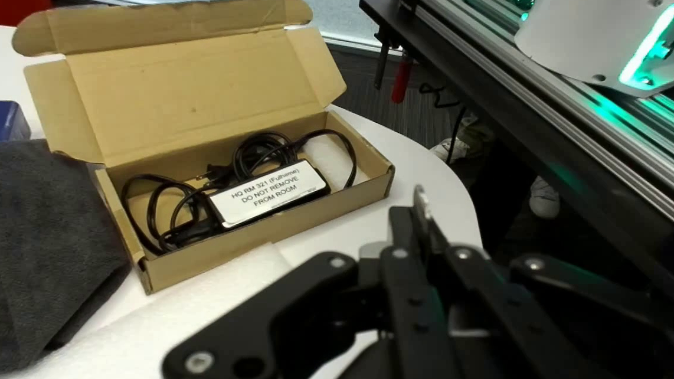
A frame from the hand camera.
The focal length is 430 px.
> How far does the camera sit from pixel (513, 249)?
Measured from the camera, pixel (513, 249) is 151.0 cm away.
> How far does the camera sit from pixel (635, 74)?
Measured from the camera, pixel (635, 74) is 45.5 cm away.
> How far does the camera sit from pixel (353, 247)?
Measured from the camera, pixel (353, 247) is 42.4 cm away.
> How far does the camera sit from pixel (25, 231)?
Measured from the camera, pixel (25, 231) is 31.6 cm away.
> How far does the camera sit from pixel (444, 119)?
Measured from the camera, pixel (444, 119) is 212.6 cm away.
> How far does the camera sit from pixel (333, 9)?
Measured from the camera, pixel (333, 9) is 246.0 cm away.
